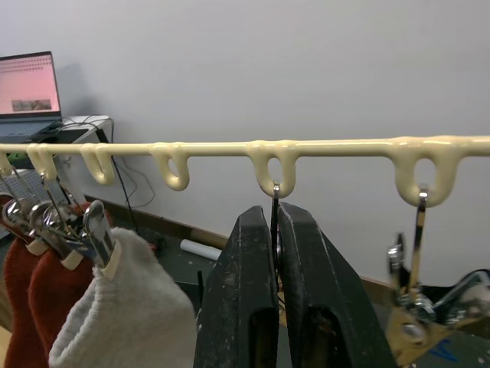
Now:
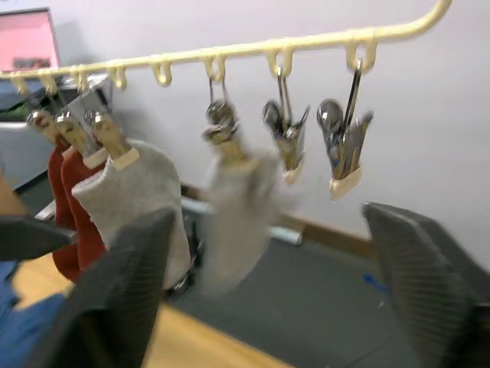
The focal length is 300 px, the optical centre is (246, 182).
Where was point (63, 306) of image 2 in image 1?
on the gripper
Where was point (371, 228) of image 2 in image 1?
on the gripper
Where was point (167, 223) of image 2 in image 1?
on the gripper
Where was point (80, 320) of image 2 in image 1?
on the gripper
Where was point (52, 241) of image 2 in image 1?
moved
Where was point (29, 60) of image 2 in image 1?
[29, 103]
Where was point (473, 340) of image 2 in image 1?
on the gripper
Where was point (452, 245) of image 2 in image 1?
on the gripper
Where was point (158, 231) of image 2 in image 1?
on the gripper
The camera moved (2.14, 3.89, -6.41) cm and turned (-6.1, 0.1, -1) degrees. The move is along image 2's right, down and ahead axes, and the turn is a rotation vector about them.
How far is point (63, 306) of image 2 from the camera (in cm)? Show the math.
Match in image 1: it moves with the camera, so can't triangulate
Estimated depth: about 6.6 cm
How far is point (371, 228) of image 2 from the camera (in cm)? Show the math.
Match in image 1: it moves with the camera, so can't triangulate
Estimated depth: about 10.0 cm
